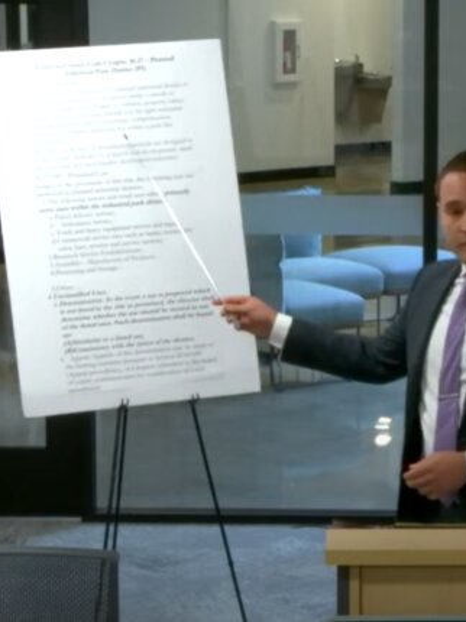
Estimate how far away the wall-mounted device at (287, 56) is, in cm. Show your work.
Endpoints: (286, 20), (286, 84)
Physical size: about 23.4 cm
Size in pixels = 84 - 20 = 64 px
Focal length: about 2000 px
Depth = focal length * physical size / size in pixels = 2000 * 23.4 / 64 = 731.2 cm
